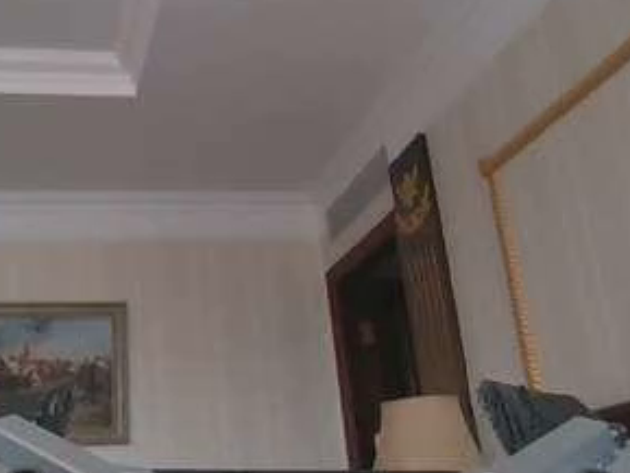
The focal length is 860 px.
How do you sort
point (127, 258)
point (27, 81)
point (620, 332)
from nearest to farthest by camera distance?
point (620, 332) → point (27, 81) → point (127, 258)

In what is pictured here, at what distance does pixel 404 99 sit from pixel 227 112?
68.5 centimetres

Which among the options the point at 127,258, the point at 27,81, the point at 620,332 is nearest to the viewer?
the point at 620,332

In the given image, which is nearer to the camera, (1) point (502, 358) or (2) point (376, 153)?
(1) point (502, 358)

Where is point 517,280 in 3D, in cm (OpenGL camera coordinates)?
(59.0, -12.5, -257.9)

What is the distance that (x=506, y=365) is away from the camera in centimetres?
263.7

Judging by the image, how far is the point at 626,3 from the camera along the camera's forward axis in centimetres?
211.4

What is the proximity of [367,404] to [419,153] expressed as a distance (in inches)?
51.01

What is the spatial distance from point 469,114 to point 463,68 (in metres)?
0.156

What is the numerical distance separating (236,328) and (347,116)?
112.9 cm

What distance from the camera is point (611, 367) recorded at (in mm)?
2186

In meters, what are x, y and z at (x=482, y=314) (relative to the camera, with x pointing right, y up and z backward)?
(0.525, -0.245, -2.770)

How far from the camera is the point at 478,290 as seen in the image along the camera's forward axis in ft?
9.187

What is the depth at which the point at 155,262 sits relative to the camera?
3.950 m

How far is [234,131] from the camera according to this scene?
351.9 cm

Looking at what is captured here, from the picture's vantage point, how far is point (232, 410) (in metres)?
3.823

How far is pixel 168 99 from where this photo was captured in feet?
10.433

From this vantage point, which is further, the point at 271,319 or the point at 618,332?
the point at 271,319

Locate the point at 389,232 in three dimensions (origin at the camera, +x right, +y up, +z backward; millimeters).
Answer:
(291, 21, -3461)

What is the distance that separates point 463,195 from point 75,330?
183.8 centimetres

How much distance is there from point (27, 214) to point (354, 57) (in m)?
1.734

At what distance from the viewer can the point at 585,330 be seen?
227.8 cm

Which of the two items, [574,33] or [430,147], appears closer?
[574,33]
